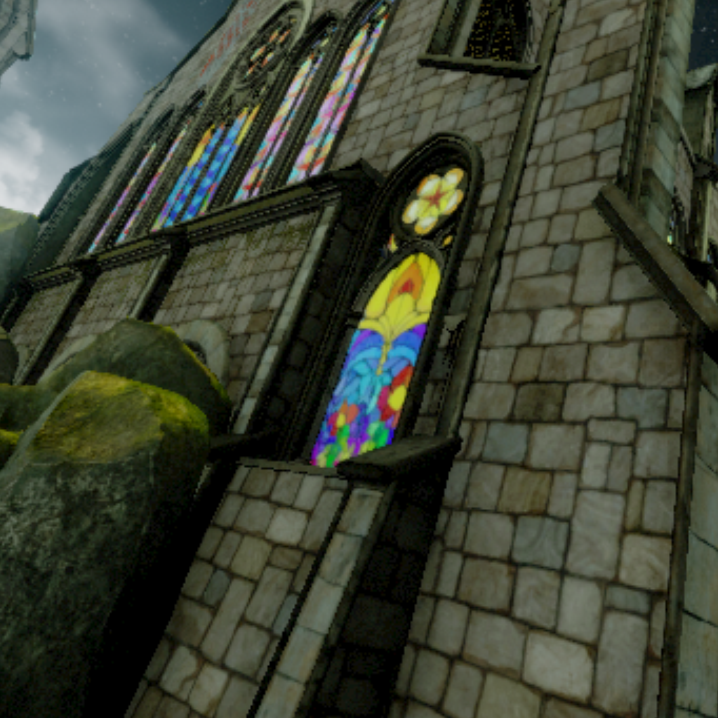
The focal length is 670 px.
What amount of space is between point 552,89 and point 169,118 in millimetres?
18468

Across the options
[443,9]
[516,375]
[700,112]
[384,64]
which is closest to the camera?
[516,375]

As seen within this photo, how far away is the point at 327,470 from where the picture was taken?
789 cm

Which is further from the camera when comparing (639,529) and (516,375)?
(516,375)

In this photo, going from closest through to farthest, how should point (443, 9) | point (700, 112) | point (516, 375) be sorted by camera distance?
point (516, 375) < point (443, 9) < point (700, 112)

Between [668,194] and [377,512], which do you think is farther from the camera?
[668,194]

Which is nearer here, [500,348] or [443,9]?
[500,348]

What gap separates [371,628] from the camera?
652 centimetres

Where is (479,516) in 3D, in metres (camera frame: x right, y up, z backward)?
(1.18, -1.46, -6.73)

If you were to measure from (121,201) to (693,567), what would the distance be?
22.0 m

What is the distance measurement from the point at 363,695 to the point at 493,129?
283 inches

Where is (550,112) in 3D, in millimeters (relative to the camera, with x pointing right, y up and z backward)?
(2605, 3337, -8496)

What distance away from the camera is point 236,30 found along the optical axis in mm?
22959

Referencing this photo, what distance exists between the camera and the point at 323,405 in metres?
9.71

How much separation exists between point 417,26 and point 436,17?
840 mm

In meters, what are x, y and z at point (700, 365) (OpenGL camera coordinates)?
(2.90, -0.05, -5.53)

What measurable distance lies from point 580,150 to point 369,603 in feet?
18.0

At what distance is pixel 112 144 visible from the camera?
26726mm

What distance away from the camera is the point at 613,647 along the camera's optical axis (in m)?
5.35

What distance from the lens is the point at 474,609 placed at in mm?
6373

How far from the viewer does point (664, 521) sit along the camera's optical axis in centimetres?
540

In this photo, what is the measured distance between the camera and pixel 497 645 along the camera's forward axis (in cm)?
608

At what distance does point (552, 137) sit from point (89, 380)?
6352 millimetres
